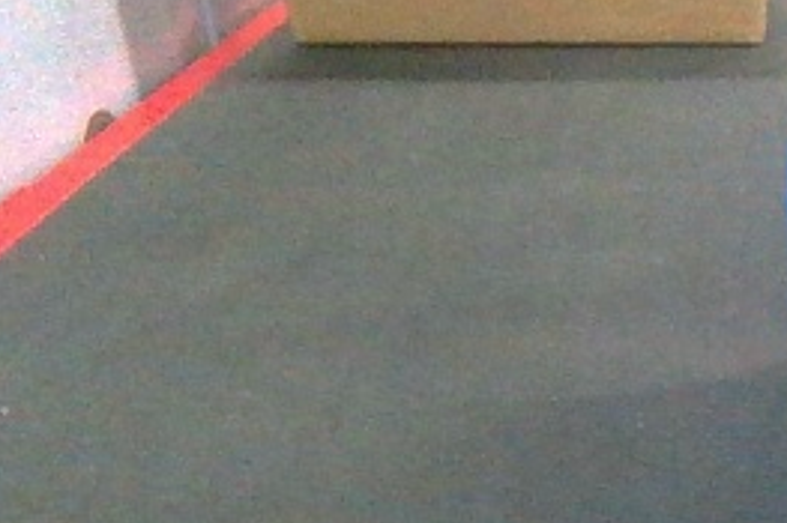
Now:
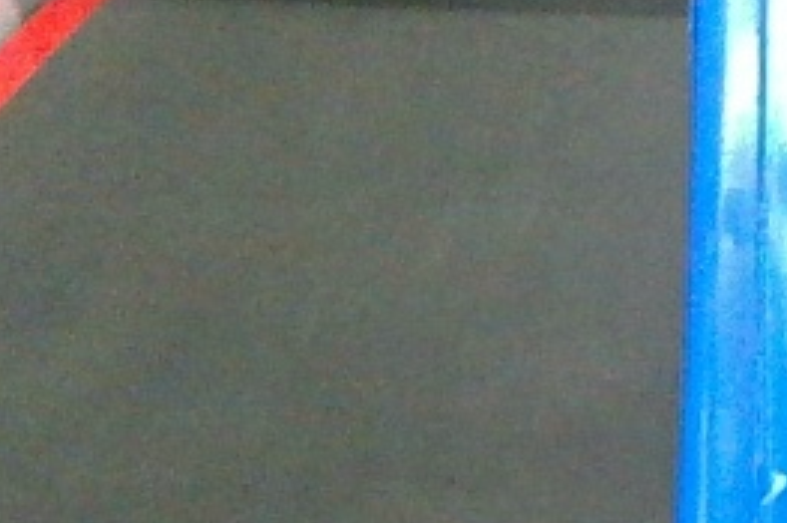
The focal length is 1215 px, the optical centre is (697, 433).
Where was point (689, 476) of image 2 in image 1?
moved
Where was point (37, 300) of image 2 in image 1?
[185, 242]
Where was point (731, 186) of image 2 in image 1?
moved
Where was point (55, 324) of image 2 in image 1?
[202, 254]
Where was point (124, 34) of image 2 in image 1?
[225, 104]
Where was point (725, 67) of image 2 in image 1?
moved
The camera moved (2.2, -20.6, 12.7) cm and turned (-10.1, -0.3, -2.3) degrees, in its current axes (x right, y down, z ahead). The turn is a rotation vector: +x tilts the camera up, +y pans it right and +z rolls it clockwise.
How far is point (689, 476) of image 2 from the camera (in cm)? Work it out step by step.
Same point in image 1: it moved, so can't triangulate
Depth by eye ~ 8.6 cm
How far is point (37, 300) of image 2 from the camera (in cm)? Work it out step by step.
Same point in image 1: (185, 242)
Lens distortion: small
With the camera's turn undone = (185, 242) rotated by (10.1, 0.3, 2.3) degrees = (182, -7)
Disparity in y = -7 - 300 = -307 px
Pixels from centre = -7 - 433 = -440 px
Depth = (focal length * move down - pixels from centre * move ahead) / disparity = (1215 * (-20.6) - (-440) * 12.7) / (-307) = (-25029 - (-5588)) / (-307) = -19441 / (-307) = 63.3 cm
